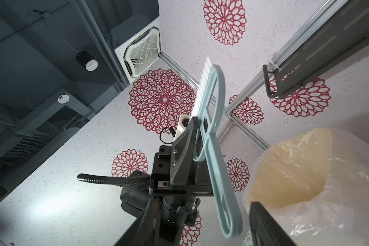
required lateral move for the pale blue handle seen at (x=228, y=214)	right
